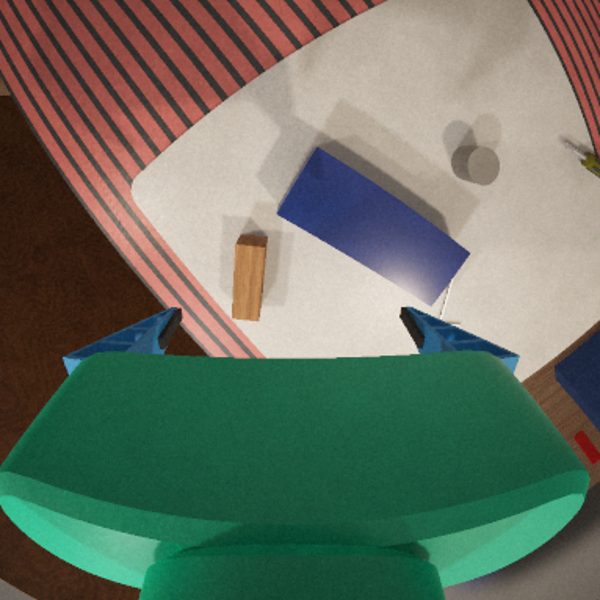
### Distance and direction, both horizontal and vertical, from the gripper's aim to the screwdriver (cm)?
right: 29.8 centimeters, up: 9.5 centimeters

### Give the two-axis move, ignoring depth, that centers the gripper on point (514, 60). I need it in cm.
right: 19.5 centimeters, up: 17.5 centimeters

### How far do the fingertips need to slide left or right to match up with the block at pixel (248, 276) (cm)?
left: 3.2 centimeters

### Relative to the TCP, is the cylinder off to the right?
yes

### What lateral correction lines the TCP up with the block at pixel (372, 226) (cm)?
right: 5.7 centimeters

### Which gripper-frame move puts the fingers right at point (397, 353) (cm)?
right: 10.4 centimeters, down: 11.1 centimeters, forward: 12.4 centimeters

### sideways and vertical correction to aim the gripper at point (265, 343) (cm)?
left: 2.4 centimeters, down: 9.8 centimeters

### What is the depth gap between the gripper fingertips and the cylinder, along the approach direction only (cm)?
9.1 centimeters

